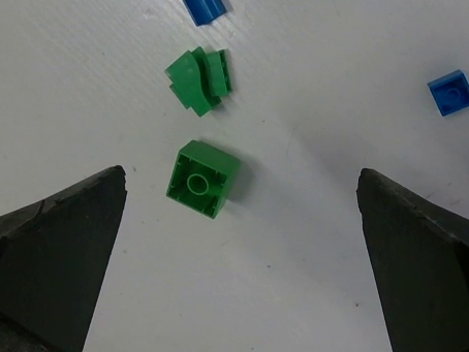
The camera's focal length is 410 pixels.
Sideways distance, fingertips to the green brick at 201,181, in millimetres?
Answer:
25 millimetres left
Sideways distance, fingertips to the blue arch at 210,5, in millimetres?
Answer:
18 millimetres left
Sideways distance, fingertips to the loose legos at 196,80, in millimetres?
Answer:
26 millimetres left
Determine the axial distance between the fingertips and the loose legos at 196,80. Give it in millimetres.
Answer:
75 millimetres
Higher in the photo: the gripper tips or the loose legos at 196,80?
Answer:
the loose legos at 196,80
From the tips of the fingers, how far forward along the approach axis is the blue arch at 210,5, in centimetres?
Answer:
10.0 centimetres
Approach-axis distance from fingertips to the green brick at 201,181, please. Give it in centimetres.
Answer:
4.4 centimetres
